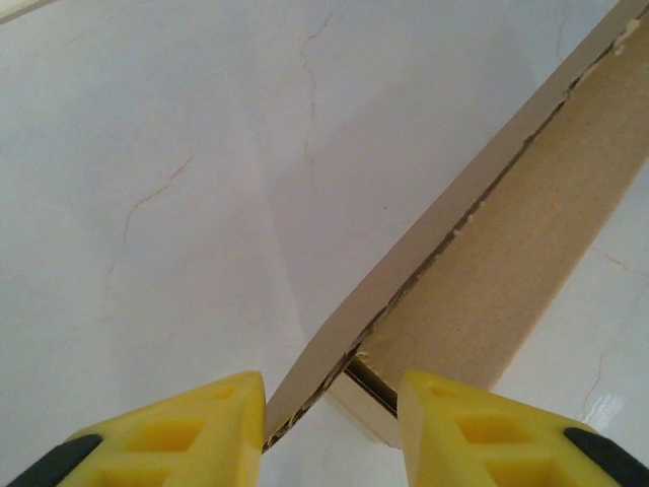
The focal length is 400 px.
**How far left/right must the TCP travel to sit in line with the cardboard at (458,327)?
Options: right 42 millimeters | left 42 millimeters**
right 42 millimeters

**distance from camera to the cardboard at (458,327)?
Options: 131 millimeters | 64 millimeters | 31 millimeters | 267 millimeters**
131 millimeters

